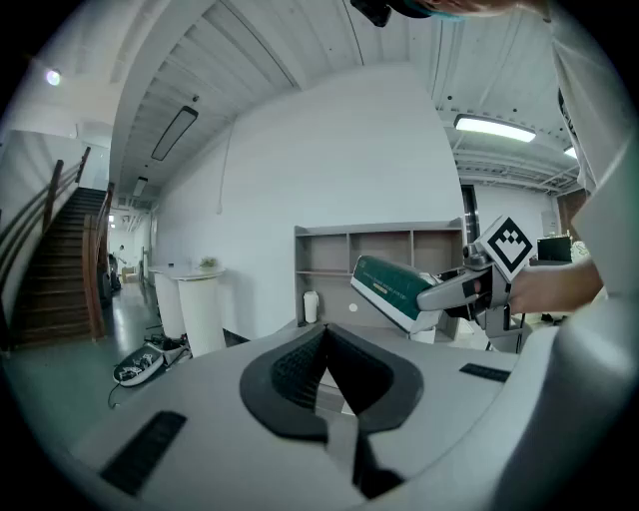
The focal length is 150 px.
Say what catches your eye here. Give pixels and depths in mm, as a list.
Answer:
- shelf (379, 250): 816 mm

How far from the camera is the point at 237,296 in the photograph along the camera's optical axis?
1244mm

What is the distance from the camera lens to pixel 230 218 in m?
1.275

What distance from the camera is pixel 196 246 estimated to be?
5.035 feet

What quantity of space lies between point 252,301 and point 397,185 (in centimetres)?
136.1

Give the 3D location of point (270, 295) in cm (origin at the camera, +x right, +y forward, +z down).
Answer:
(-39.6, 109.6, 32.3)

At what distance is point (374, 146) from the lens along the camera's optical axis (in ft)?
2.655

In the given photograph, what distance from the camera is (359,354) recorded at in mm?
71

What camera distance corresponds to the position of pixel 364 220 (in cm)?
84.5

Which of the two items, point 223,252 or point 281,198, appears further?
point 223,252

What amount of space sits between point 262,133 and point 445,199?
1595 millimetres

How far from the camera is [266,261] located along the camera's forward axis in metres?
1.107

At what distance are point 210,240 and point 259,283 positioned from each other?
2.790 ft

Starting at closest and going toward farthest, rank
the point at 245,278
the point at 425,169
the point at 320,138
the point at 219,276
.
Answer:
the point at 425,169 → the point at 320,138 → the point at 245,278 → the point at 219,276

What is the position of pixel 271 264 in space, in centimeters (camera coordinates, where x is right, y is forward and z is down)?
(-37.9, 108.8, 8.4)

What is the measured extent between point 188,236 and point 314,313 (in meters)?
1.997

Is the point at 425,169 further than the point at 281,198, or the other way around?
the point at 281,198

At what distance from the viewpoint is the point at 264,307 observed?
112.2cm
